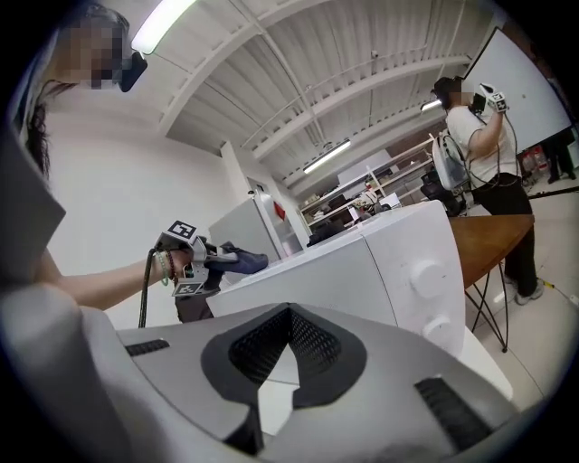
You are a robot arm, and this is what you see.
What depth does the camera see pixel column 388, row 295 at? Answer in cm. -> Around 12.6 cm
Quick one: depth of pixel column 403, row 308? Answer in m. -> Around 0.119 m
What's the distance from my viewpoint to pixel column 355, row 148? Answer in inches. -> Around 128.7 in
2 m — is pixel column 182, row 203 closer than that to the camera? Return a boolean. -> True
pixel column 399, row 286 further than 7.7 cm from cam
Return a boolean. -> True
